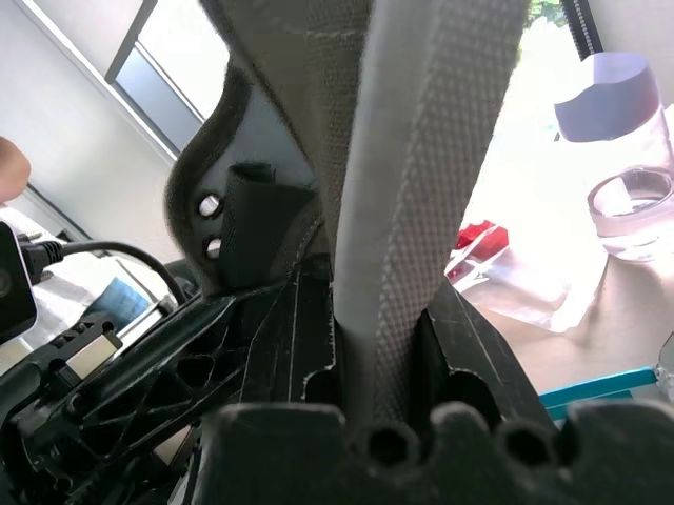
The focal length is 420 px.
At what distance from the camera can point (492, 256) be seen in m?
0.418

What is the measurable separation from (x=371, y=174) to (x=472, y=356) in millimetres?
34

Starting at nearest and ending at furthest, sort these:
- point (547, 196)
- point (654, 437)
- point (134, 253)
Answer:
point (654, 437) → point (134, 253) → point (547, 196)

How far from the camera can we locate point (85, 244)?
0.582ft

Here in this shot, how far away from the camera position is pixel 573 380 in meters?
0.280

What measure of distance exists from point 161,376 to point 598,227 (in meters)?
0.344

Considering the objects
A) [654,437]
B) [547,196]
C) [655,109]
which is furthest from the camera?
[547,196]

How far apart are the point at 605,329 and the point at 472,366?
0.294m

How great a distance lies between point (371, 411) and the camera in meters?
0.069

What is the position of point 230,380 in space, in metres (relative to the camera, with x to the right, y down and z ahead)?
(-0.026, 0.033, 0.105)

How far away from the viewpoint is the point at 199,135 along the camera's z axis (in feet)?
0.311

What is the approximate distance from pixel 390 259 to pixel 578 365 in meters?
0.285

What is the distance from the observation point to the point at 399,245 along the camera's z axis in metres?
0.065

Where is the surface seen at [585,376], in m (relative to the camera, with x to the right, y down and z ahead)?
(0.169, 0.084, 0.278)

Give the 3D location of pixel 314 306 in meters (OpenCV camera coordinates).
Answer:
(-0.003, 0.009, 0.070)

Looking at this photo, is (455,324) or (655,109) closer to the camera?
(455,324)

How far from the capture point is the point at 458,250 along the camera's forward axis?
17.52 inches

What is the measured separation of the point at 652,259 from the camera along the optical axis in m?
0.315

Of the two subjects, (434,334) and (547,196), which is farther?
(547,196)

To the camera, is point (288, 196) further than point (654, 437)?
Yes

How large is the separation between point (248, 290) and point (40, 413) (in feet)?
0.204

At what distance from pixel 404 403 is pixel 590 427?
0.091 feet

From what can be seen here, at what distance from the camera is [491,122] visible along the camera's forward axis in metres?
0.076
